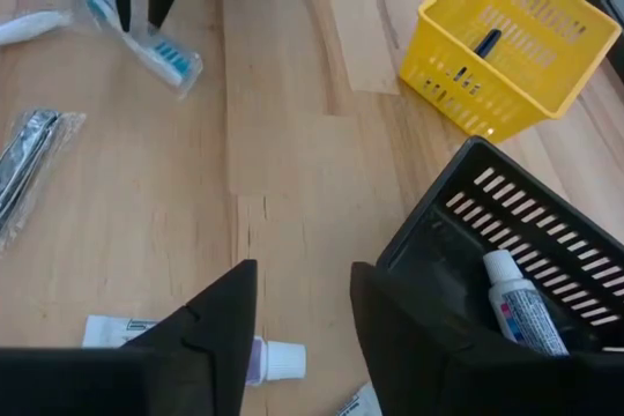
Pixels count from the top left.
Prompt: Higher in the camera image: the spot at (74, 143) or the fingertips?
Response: the spot at (74, 143)

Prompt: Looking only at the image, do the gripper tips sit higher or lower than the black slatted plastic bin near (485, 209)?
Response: lower

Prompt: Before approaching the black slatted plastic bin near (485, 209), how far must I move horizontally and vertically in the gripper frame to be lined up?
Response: 4.6 in to the right, then 0.9 in down

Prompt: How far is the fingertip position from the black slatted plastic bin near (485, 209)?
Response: 6.6 in

